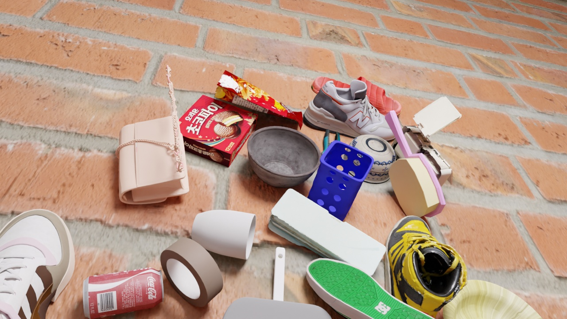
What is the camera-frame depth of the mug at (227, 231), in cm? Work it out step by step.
Edges: (190, 234), (254, 234)
True size across the view ≈ 10.3 cm
Apparent size = 254 - 190 = 64 px
Focal length ≈ 410 px
Distance from the camera = focal length * true size / apparent size = 410 * 10.3 / 64 = 66.0 cm
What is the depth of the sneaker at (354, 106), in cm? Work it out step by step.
Edges: (304, 122), (391, 130)
True size across the view ≈ 20.6 cm
Apparent size = sqrt((391 - 304)^2 + (130 - 122)^2) = 87 px
Distance from the camera = focal length * true size / apparent size = 410 * 20.6 / 87 = 97.1 cm
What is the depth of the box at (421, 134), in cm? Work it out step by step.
Edges: (439, 97), (404, 157)
True size across the view ≈ 14.5 cm
Apparent size = sqrt((439 - 404)^2 + (157 - 97)^2) = 69 px
Distance from the camera = focal length * true size / apparent size = 410 * 14.5 / 69 = 86.2 cm
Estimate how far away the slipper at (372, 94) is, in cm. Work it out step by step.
Edges: (313, 81), (401, 109)
True size across the view ≈ 24.7 cm
Apparent size = sqrt((401 - 313)^2 + (109 - 81)^2) = 92 px
Distance from the camera = focal length * true size / apparent size = 410 * 24.7 / 92 = 110.1 cm
